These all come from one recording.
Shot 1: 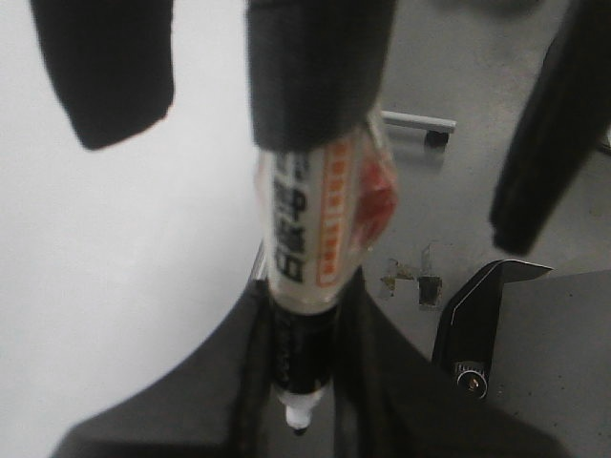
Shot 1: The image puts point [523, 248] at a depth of 3.8 inches.
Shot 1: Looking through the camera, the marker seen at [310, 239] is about 3.4 inches away.
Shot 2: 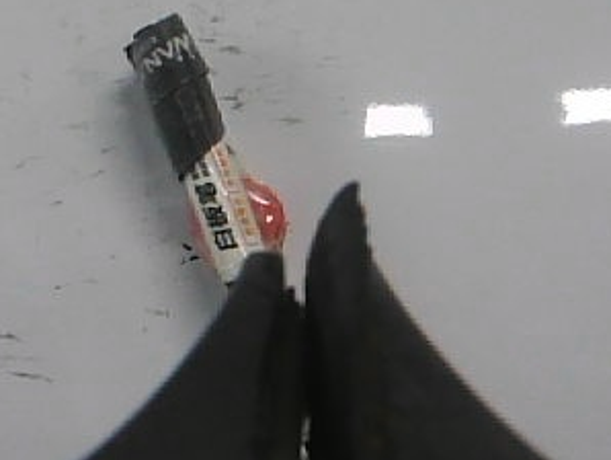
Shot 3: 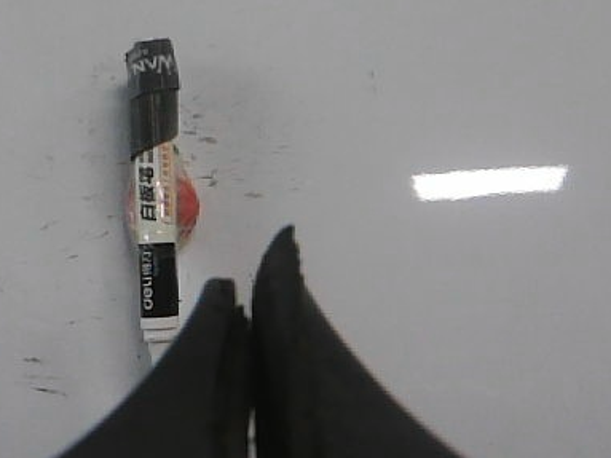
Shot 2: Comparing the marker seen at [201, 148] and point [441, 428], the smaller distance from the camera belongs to point [441, 428].
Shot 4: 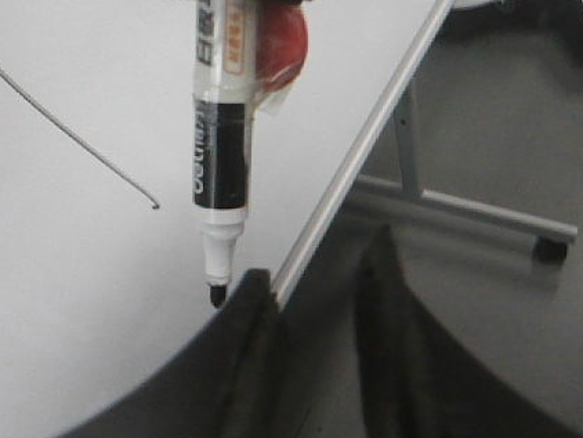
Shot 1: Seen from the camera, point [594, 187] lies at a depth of 44.9 inches.
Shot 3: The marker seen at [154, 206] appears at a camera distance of 11.8 inches.
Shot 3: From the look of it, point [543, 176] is 13.2 inches from the camera.
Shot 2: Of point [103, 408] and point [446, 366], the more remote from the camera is point [103, 408].
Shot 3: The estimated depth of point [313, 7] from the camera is 13.0 inches.
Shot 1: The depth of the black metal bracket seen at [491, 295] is 36.5 inches.
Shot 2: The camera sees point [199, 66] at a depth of 11.8 inches.
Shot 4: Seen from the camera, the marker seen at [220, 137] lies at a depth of 6.4 inches.
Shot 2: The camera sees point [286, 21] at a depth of 12.7 inches.
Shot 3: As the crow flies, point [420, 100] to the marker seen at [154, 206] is 4.8 inches.
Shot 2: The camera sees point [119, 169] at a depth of 12.8 inches.
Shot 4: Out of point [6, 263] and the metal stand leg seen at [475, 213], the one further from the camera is the metal stand leg seen at [475, 213].
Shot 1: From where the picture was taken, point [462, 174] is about 47.9 inches away.
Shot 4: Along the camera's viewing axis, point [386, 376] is 3.9 inches out.
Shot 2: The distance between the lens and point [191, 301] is 12.9 inches.
